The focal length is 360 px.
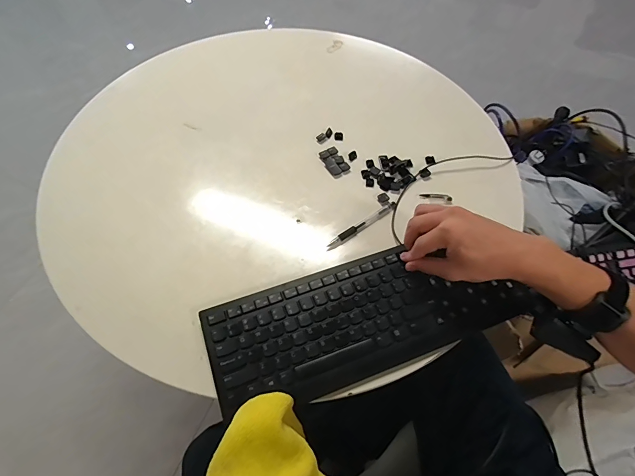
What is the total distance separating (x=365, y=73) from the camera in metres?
0.708

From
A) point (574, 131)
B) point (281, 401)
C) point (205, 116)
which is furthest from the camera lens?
point (574, 131)

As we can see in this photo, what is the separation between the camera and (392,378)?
16.93 inches

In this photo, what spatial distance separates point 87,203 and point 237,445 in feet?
1.481

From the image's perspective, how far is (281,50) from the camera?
0.761 meters

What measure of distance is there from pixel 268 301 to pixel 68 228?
332 mm

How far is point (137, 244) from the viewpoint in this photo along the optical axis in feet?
1.738

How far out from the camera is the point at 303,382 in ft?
1.376

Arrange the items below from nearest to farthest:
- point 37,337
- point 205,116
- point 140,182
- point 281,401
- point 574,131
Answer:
point 281,401 < point 140,182 < point 205,116 < point 574,131 < point 37,337

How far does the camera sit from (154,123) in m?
0.651

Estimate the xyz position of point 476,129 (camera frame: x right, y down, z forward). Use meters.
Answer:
(0.298, -0.204, 0.671)

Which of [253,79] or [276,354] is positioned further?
[253,79]

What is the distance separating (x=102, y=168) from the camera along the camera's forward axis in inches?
23.84

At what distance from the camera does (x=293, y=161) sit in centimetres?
60.4

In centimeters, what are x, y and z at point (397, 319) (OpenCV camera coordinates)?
(10.1, 10.3, 45.3)

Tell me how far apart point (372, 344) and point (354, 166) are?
0.296 metres

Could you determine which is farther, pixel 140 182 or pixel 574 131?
pixel 574 131

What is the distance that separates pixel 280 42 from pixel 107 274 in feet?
1.921

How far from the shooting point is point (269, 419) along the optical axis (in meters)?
0.331

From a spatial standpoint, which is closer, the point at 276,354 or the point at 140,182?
the point at 276,354

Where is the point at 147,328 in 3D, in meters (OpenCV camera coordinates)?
(-0.213, 0.113, 0.447)

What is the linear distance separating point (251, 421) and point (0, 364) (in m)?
1.195

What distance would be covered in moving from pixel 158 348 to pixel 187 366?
1.66 inches
